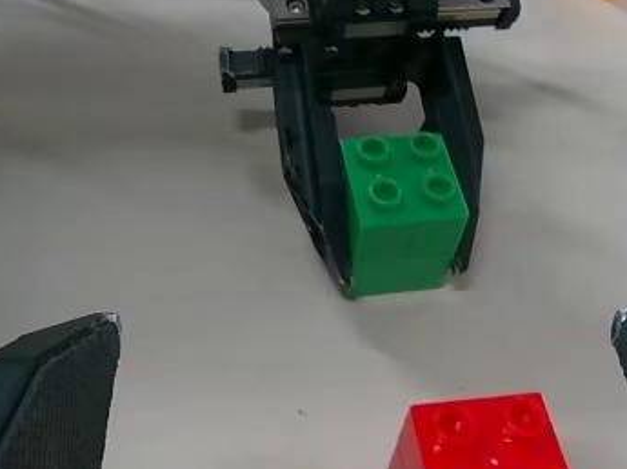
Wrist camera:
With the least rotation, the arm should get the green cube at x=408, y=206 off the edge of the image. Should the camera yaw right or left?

Left

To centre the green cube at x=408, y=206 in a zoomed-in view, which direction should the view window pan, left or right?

Right

